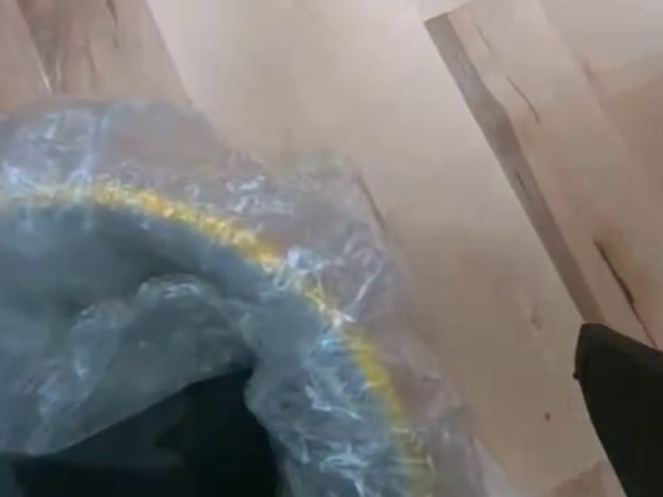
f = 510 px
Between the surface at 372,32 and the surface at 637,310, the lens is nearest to the surface at 637,310.
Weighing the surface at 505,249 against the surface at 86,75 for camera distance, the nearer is the surface at 505,249.
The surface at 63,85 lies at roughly 20 centimetres from the camera.
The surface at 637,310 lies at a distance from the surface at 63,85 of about 22 centimetres.
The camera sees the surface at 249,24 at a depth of 19 centimetres.
